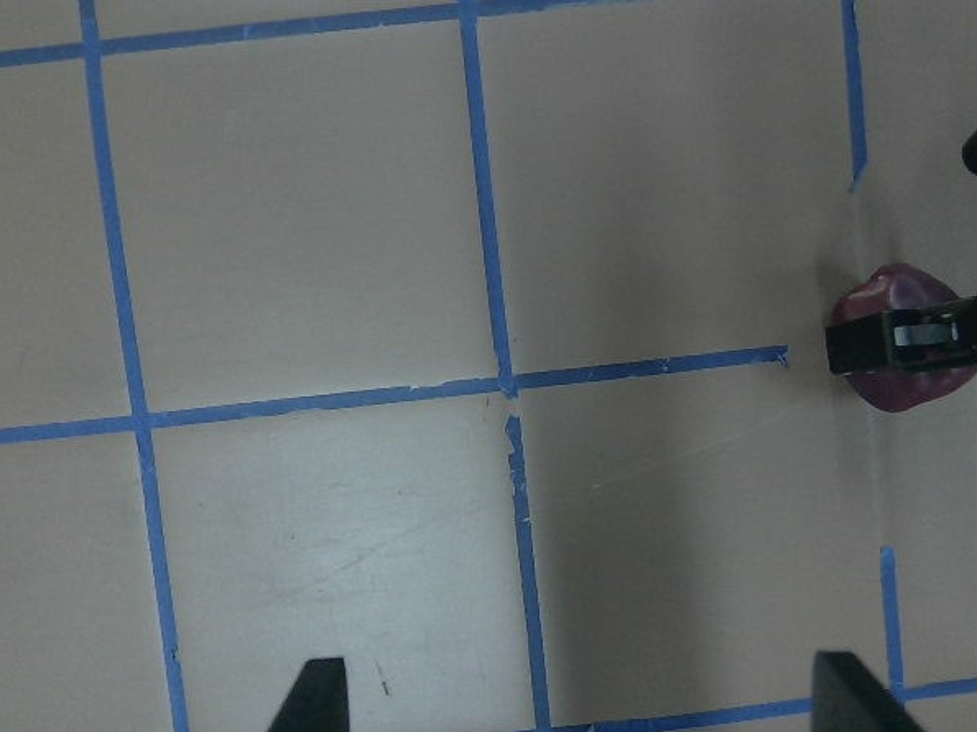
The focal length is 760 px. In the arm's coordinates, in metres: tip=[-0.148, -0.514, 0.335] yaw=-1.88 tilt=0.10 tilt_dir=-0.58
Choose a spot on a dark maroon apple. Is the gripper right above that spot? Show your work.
Dark maroon apple: pixel (897, 287)
Spot straight below the gripper: (526, 476)
Error right in the image ≈ 0.219 m
Error up in the image ≈ 0.113 m
Image right, in the arm's axes = (cos(yaw), sin(yaw)) = (cos(-1.88), sin(-1.88)) = (-0.304, -0.953)
Image up, in the arm's axes = (-sin(yaw), cos(yaw)) = (0.953, -0.304)
Move = error right × image right + error up × image up = 0.219 × (-0.304, -0.953) + 0.113 × (0.953, -0.304) = (0.041, -0.243) m
Target = tip + move = (-0.148, -0.514) + (0.041, -0.243) = (-0.107, -0.757) m
Length of the move = √(0.041² + (-0.243)²) = 0.246 m
Lined up (within 0.02 m)? 0.246 ≥ 0.02, so no
